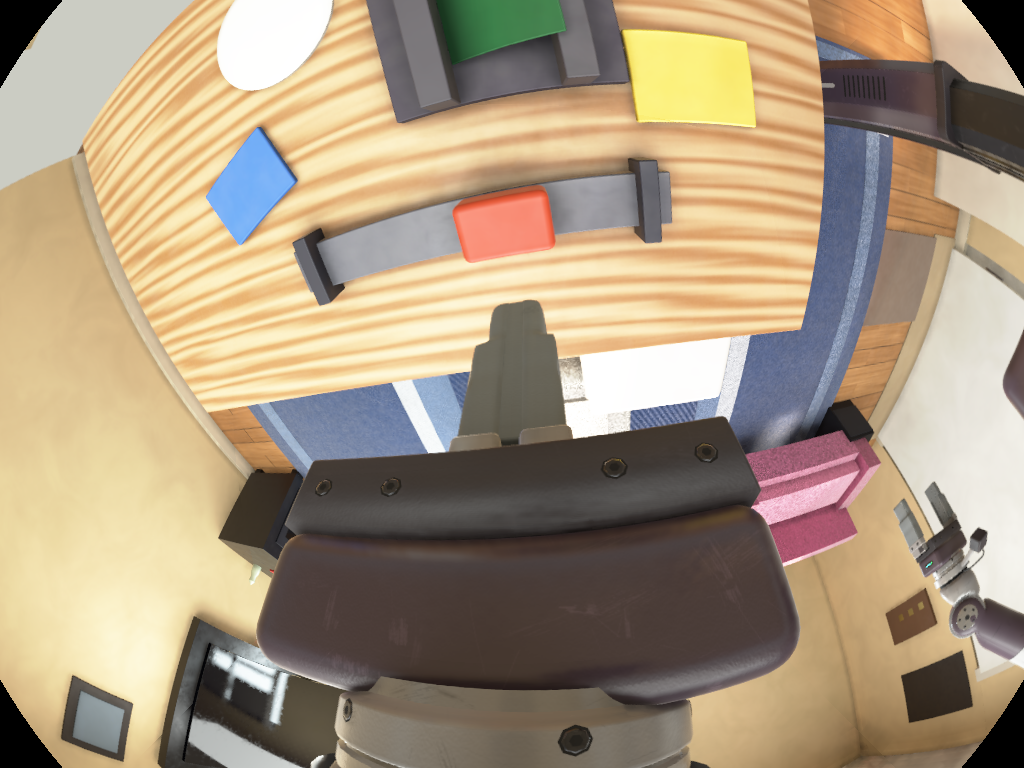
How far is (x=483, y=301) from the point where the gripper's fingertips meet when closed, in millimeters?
301

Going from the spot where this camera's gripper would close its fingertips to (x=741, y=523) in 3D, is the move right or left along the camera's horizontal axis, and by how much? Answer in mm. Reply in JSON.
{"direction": "right", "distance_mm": 32}

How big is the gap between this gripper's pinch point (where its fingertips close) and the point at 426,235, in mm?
270

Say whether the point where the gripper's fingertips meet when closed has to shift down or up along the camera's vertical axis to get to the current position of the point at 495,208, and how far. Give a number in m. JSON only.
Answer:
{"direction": "up", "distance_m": 0.134}

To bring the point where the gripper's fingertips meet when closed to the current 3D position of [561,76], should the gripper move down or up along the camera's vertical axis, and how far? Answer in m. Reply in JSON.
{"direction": "up", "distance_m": 0.263}

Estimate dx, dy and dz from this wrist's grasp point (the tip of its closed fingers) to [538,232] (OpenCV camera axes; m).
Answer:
(0.020, -0.115, 0.153)

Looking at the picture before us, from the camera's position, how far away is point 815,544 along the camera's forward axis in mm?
1351

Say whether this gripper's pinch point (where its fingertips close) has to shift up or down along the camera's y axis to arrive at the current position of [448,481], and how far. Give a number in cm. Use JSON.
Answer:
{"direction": "down", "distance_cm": 4.2}

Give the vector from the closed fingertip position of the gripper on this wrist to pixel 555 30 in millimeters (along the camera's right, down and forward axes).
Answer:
(32, -269, 38)

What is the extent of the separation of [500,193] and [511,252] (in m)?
0.060

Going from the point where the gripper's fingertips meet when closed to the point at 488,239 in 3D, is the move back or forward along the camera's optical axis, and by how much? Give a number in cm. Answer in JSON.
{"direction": "forward", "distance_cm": 15.9}

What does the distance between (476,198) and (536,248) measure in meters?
0.076

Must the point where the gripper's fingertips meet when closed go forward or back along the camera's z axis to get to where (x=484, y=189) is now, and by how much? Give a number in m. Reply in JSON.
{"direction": "forward", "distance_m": 0.198}

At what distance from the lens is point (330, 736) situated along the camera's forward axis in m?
1.704

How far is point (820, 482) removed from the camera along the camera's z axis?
1.304 metres

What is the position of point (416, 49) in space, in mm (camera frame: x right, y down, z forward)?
(-82, -288, 202)

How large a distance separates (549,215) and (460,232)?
0.273 ft

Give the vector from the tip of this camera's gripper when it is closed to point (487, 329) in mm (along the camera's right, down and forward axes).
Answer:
(-36, -49, 312)

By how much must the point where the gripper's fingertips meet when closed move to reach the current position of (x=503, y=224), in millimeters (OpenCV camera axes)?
(-12, -122, 150)

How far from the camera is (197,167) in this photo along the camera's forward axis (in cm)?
29.4
